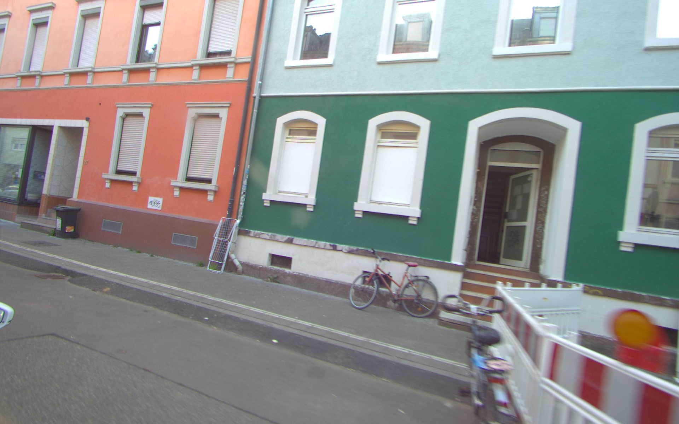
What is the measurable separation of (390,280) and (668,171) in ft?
17.3

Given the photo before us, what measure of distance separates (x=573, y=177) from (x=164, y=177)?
9.68 meters

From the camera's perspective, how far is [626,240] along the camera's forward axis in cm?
566

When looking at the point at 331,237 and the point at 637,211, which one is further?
the point at 331,237

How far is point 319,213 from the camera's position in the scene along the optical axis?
7.84 metres

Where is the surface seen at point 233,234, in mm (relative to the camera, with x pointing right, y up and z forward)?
(-2568, -300, 8298)

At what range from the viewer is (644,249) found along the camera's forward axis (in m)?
5.61

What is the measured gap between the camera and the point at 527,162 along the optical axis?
7.36 metres

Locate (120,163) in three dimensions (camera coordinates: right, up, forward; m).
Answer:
(-6.68, 1.69, 10.57)

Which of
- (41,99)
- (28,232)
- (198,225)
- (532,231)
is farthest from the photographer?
(41,99)

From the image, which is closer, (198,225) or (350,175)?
(350,175)

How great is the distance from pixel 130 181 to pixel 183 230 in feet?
8.27

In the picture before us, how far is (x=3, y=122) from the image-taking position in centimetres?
1298

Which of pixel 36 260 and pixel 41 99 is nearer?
pixel 36 260

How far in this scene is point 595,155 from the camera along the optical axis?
19.5 ft

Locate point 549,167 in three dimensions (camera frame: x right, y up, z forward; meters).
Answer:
(4.19, 1.04, 7.02)

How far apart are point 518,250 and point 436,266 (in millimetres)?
3249

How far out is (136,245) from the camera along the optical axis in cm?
972

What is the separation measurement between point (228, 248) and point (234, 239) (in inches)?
12.6

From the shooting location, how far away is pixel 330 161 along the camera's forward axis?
25.6 feet

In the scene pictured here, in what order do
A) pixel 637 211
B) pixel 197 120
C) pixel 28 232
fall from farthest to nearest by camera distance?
pixel 28 232
pixel 197 120
pixel 637 211

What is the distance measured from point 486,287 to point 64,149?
13804 mm

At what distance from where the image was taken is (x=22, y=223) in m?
11.2
